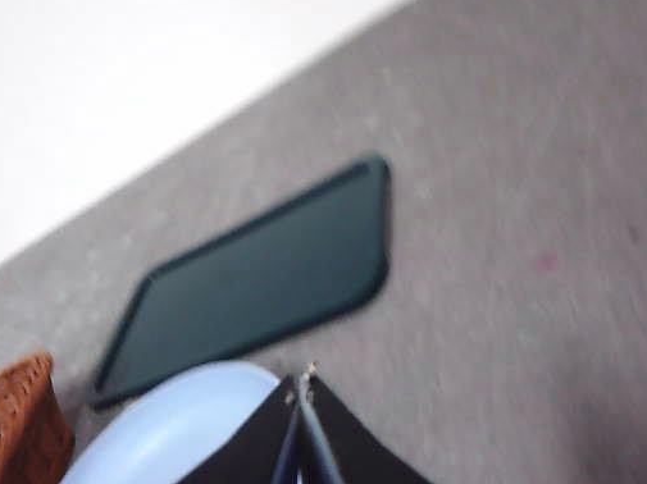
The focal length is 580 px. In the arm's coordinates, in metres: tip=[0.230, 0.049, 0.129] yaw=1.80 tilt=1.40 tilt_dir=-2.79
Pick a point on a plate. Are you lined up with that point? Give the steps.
Plate: pixel (169, 441)
Spot straight below the gripper: below the image
Gap right in the image: about -0.171 m
Gap up in the image: about 0.157 m
Image right, in the arm's axes = (cos(yaw), sin(yaw)) = (cos(1.80), sin(1.80)) = (-0.227, 0.974)
Image up, in the arm's axes = (-sin(yaw), cos(yaw)) = (-0.974, -0.227)
Move = gap right * image right + gap up * image up = -0.171 * (-0.227, 0.974) + 0.157 * (-0.974, -0.227) = (-0.114, -0.202) m
Goal = tip + move = (0.230, 0.049) + (-0.114, -0.202) = (0.116, -0.153) m
Length of the move = sqrt((-0.114)^2 + (-0.202)^2) = 0.232 m
Lined up (within 0.02 m)? 0.232 >= 0.02, so no
